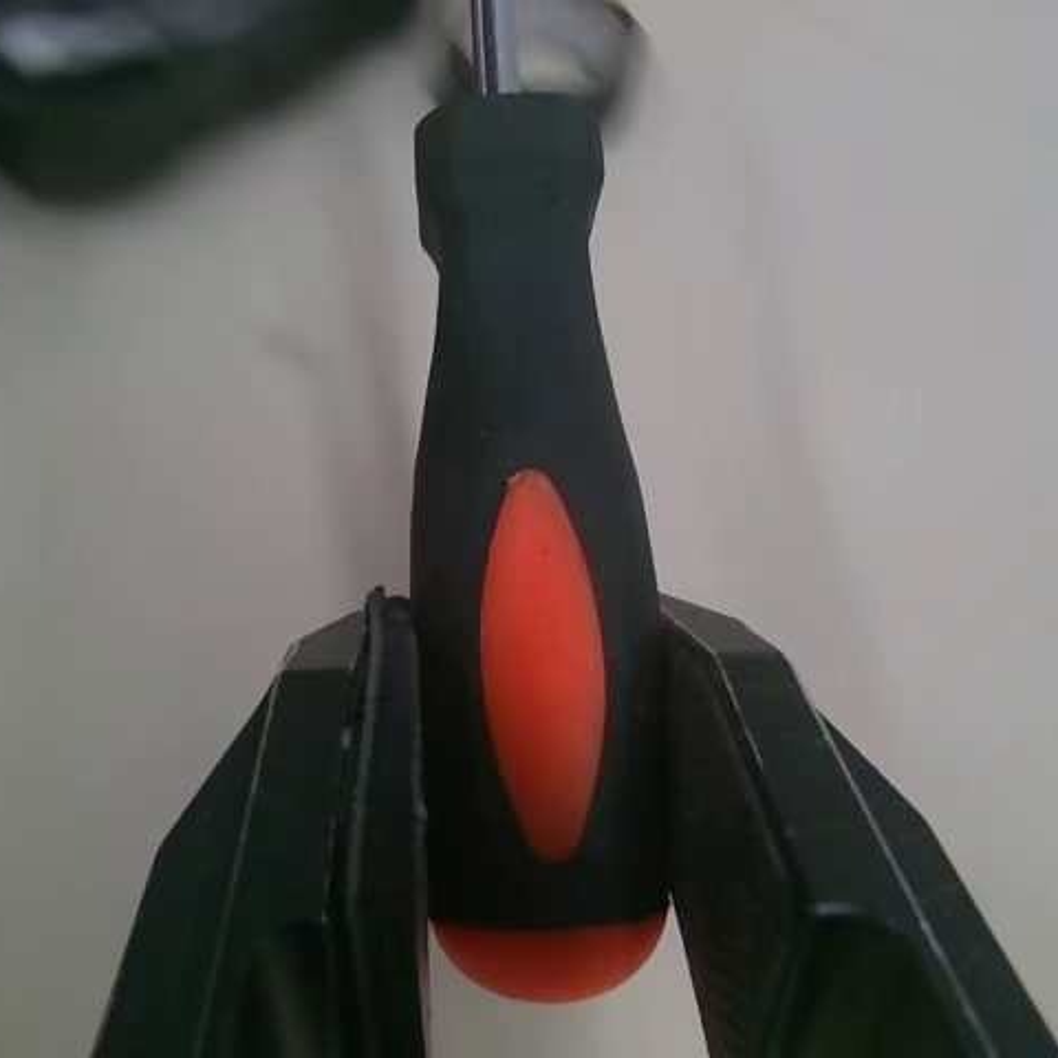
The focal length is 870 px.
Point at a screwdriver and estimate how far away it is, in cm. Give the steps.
Pixel: (534, 589)
Edge pixels: (413, 507), (640, 494)
Size in pixels = √((640 − 413)² + (507 − 494)²) = 227 px
Real size ≈ 2.2 cm
Distance from the camera = focal length × real size / size in pixels = 870 × 2.2 / 227 = 8.4 cm
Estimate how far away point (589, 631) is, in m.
0.077
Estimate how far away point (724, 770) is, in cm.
6.7
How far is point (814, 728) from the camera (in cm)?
6.7
